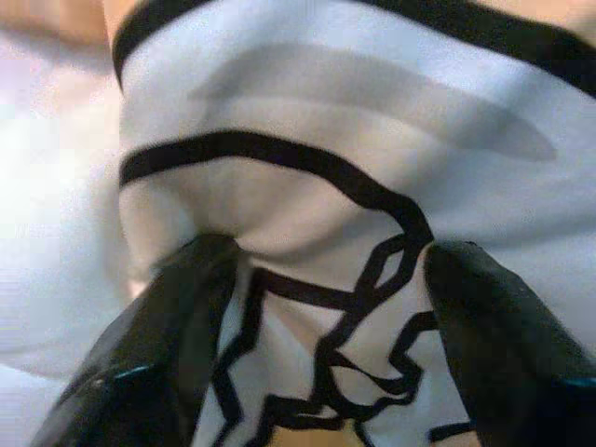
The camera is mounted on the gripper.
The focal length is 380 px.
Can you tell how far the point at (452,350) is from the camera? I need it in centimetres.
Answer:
Roughly 8.2 cm
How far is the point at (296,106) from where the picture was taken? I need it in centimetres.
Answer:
Roughly 7.9 cm
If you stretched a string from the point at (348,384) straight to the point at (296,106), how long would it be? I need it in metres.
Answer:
Roughly 0.092 m
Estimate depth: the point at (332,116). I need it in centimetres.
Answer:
Roughly 8.0 cm
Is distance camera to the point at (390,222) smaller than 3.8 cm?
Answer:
No
